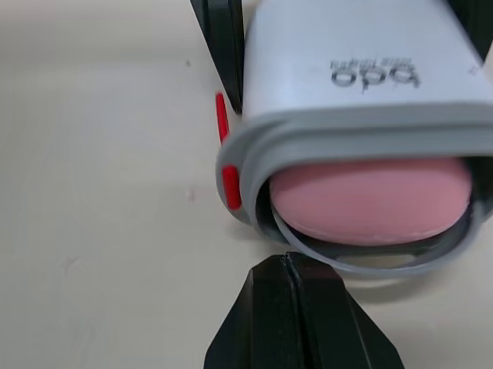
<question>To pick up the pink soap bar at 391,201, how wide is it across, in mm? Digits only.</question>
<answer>19</answer>
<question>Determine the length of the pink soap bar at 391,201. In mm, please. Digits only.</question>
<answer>46</answer>
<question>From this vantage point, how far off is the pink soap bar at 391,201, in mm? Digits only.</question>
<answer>88</answer>
